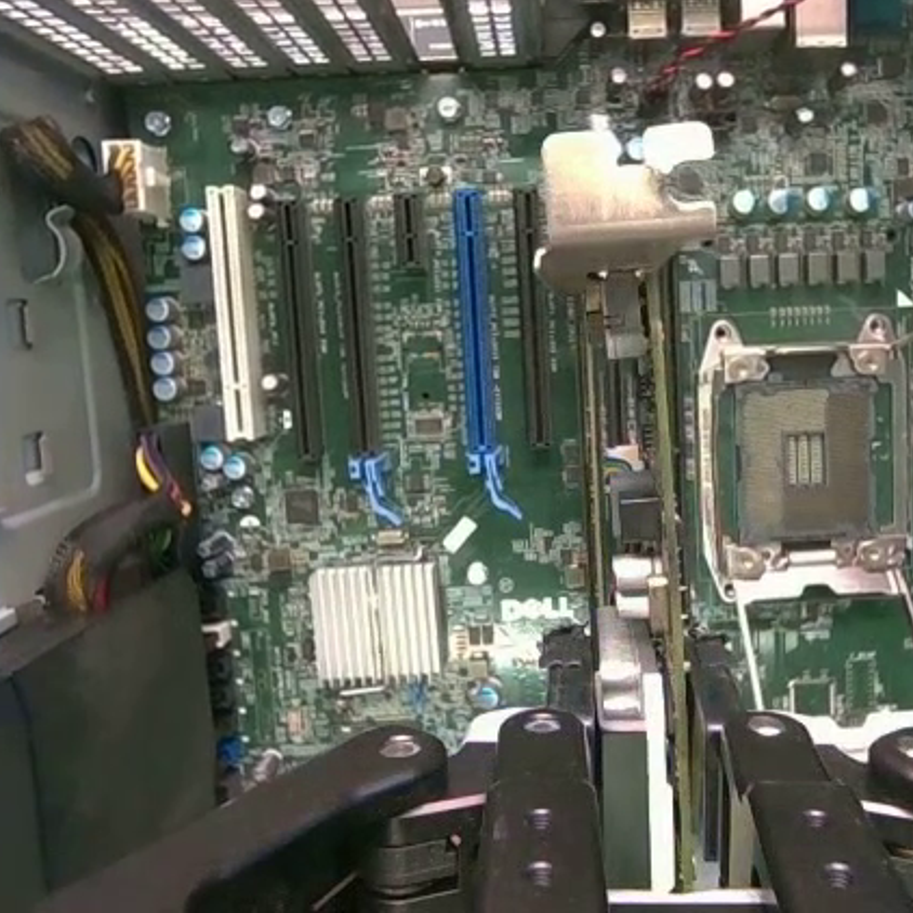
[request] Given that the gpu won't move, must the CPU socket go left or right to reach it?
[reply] left
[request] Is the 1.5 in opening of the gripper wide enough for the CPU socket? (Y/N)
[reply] N
